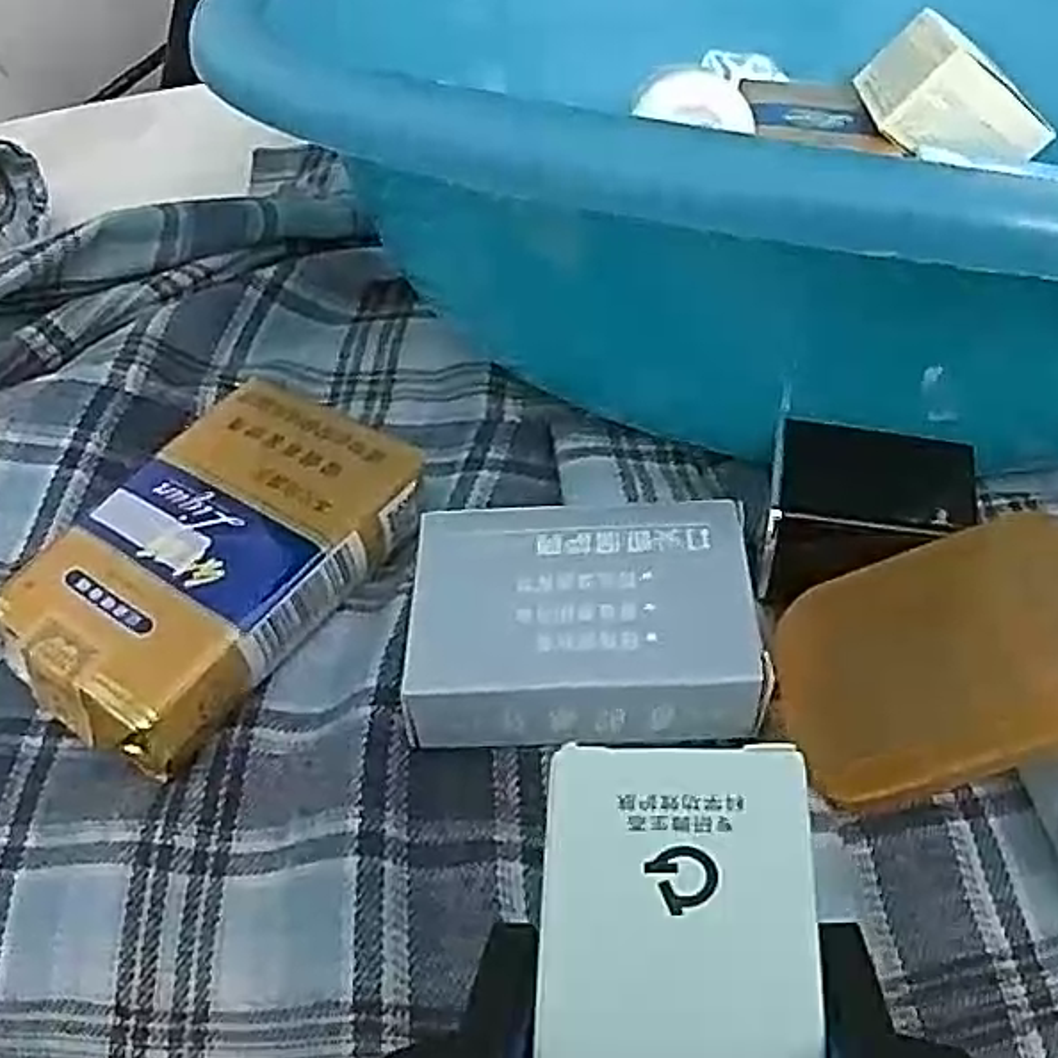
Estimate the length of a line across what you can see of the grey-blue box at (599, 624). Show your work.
True span ≈ 6.3 cm
Endpoints: (407, 632), (758, 619)
Span in the image = √((758 - 407)² + (632 - 619)²) = 351 px
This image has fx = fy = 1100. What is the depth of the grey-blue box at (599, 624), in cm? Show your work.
Depth = focal length · true span / span in the image = 1100 · 6.3 / 351 = 19.7 cm
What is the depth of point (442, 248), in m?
0.218
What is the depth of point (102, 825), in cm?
18.1
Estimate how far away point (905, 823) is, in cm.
19.2
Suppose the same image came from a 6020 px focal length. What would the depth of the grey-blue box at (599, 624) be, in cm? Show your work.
Depth = focal length · true span / span in the image = 6020 · 6.3 / 351 = 108.1 cm
